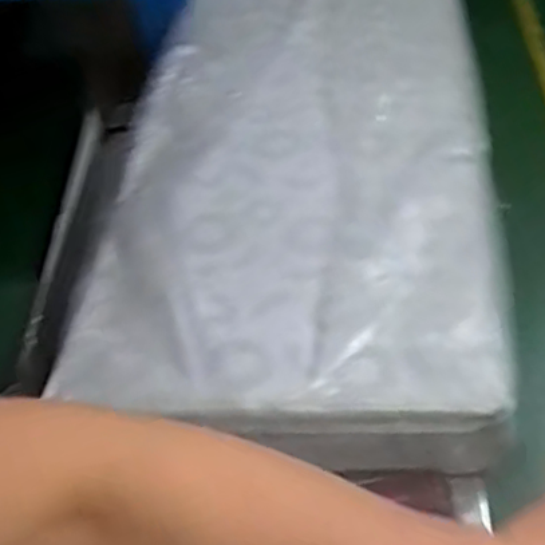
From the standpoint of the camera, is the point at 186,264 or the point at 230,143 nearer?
the point at 186,264

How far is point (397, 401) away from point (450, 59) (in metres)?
0.44

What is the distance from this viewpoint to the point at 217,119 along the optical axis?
0.75 metres

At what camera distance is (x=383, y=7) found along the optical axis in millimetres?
915

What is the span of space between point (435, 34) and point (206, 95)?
26.8cm

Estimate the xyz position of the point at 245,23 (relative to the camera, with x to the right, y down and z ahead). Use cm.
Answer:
(-2.7, -26.3, 90.5)

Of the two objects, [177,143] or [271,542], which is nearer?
[271,542]

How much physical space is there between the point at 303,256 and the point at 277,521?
1.133ft

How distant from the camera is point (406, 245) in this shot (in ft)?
2.16

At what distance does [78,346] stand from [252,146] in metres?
0.24

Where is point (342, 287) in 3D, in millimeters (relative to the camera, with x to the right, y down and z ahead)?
(53, 11, 635)

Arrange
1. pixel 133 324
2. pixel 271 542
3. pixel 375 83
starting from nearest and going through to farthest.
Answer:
pixel 271 542 → pixel 133 324 → pixel 375 83

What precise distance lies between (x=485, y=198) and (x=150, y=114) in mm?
338

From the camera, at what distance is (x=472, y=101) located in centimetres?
80.4

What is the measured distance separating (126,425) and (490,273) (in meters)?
0.39

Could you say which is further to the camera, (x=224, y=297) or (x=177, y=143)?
(x=177, y=143)

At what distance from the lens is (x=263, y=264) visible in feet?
2.18

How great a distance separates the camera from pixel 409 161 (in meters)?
0.73

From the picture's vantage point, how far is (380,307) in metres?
0.62

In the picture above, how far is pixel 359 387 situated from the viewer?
567mm

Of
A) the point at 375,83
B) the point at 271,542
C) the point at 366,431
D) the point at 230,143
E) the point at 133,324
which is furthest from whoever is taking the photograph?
the point at 375,83

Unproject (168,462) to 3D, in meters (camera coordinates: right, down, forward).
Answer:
(-0.040, 0.072, 0.318)

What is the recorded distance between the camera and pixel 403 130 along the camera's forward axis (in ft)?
2.50
